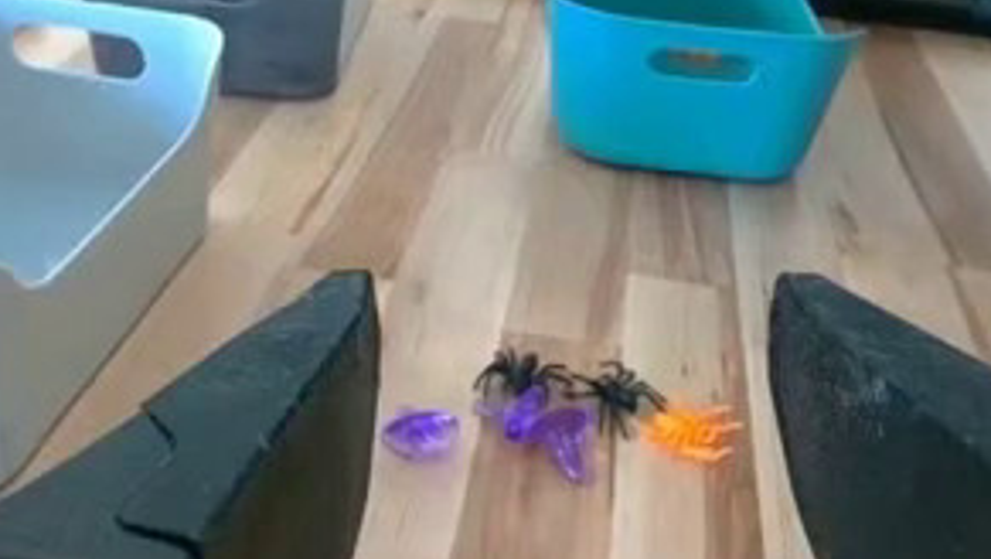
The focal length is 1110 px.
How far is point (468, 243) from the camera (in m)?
0.45
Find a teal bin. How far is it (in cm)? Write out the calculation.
Location: (699, 63)
Edges: (551, 26), (850, 56)
Size in pixels = √((850 − 551)² + (56 − 26)²) = 301 px
Actual size ≈ 12.9 cm
Distance from the camera = focal length × actual size / size in pixels = 1110 × 12.9 / 301 = 47.6 cm
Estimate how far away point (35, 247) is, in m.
0.42
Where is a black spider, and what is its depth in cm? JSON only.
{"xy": [618, 386], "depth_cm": 37.4}
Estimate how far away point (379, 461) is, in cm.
33.6
